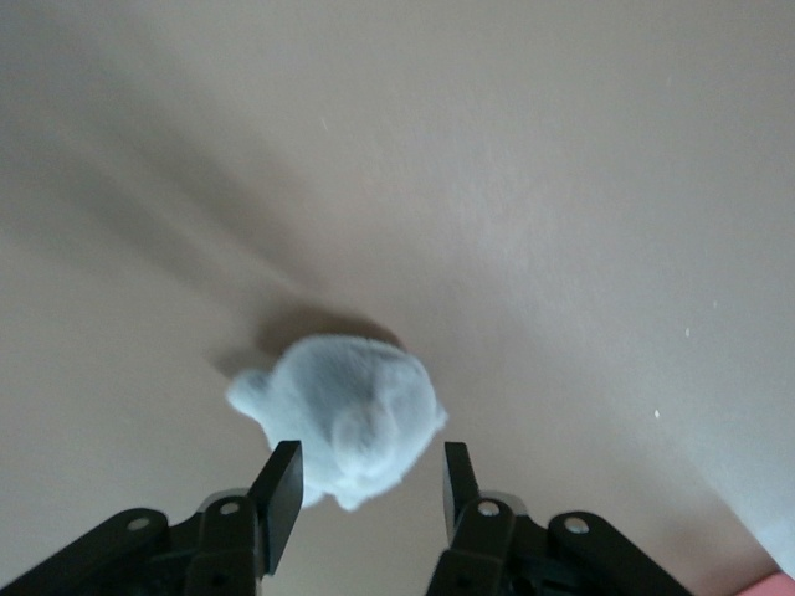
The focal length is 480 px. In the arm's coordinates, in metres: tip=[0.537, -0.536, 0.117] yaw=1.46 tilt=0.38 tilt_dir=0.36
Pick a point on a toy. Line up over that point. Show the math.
Toy: at (349, 416)
Going straight down, the gripper lands at: (353, 381)
Offset right in the image: about -0.004 m
Offset up in the image: about -0.008 m
Image right, in the arm's axes = (cos(yaw), sin(yaw)) = (cos(1.46), sin(1.46)) = (0.111, 0.994)
Image up, in the arm's axes = (-sin(yaw), cos(yaw)) = (-0.994, 0.111)
Move = offset right * image right + offset up * image up = -0.004 * (0.111, 0.994) + (-0.008) * (-0.994, 0.111) = (0.008, -0.005) m
Goal = tip + move = (0.537, -0.536) + (0.008, -0.005) = (0.545, -0.541) m
Distance to move = sqrt(0.008^2 + (-0.005)^2) = 0.009 m
Lined up already (within 0.02 m)? 0.009 < 0.02, so yes
